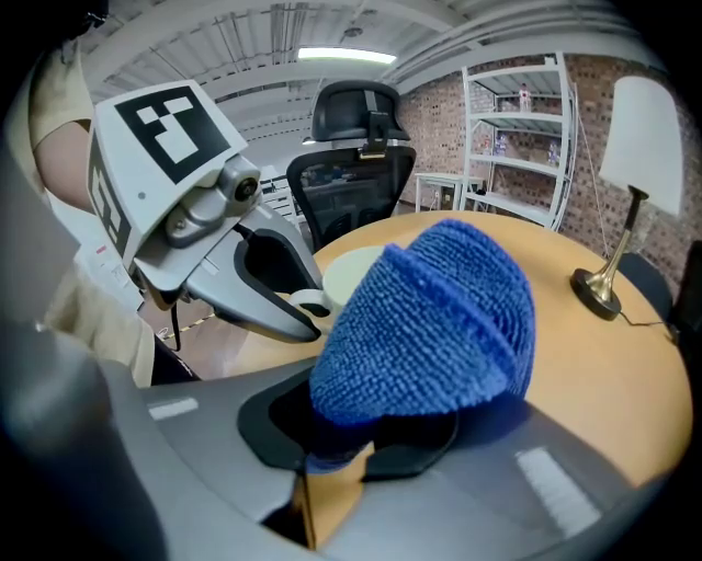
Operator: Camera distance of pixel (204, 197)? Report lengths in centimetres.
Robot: 7 centimetres.
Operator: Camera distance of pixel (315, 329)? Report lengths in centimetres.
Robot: 13 centimetres.
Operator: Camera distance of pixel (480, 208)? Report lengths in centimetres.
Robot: 180 centimetres.
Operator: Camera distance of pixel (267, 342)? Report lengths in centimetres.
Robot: 19 centimetres.
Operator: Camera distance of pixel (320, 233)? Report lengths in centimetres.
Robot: 71 centimetres.
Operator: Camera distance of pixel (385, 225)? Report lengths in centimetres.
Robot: 46 centimetres.
